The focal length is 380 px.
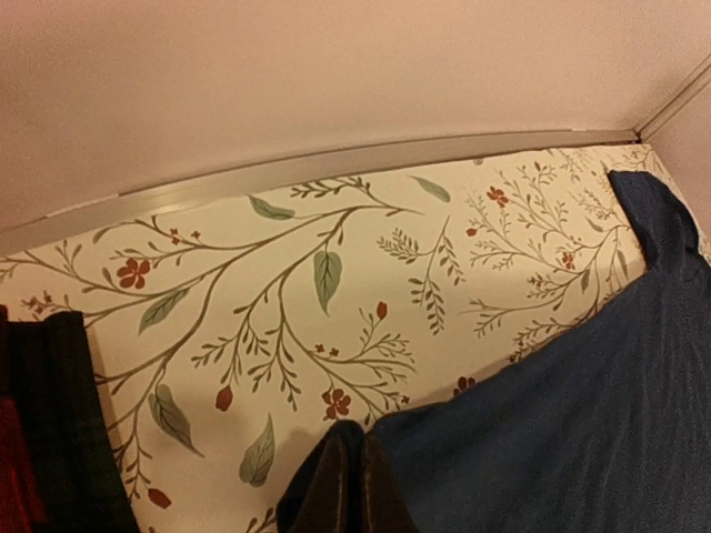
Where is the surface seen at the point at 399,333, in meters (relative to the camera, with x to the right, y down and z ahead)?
(0.024, 0.036, 0.186)

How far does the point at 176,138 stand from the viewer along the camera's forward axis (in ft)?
0.561

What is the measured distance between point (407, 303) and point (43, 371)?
0.170m

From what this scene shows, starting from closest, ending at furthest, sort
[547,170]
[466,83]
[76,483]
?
[76,483], [466,83], [547,170]

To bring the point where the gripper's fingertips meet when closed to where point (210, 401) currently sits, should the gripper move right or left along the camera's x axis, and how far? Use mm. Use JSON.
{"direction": "left", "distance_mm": 59}

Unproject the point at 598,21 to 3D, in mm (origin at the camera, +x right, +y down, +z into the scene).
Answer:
(193, -187, 211)

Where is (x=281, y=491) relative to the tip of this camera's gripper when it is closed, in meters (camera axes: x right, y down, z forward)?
(-0.029, 0.043, 0.041)

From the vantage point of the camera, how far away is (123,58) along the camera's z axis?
11.6cm

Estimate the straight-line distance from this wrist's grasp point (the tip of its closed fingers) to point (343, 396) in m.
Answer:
0.070

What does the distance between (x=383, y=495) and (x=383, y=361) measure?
112 mm

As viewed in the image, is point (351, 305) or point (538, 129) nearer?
point (351, 305)

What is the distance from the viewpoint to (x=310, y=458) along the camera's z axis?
0.146 meters

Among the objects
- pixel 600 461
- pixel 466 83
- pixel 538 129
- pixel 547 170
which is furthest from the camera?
pixel 538 129

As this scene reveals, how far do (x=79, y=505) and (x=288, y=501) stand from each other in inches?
3.28

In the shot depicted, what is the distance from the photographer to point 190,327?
154 millimetres

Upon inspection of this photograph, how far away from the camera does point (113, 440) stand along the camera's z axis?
12.1 cm

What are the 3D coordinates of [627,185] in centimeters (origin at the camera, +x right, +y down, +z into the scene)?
(31.9, -8.7, 35.4)

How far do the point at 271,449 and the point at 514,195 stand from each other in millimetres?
239

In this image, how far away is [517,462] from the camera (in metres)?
0.166

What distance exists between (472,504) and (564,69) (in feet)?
1.074

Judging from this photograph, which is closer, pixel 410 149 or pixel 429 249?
pixel 429 249

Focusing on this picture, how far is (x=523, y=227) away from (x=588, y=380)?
4.63 inches

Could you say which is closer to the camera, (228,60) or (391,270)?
(228,60)

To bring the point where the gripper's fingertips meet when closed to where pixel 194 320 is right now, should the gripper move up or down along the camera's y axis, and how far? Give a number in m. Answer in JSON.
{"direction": "up", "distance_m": 0.026}

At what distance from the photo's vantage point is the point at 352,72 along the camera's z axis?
18.6 centimetres

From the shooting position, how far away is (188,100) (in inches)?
6.06

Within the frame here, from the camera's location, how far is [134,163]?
0.171 m
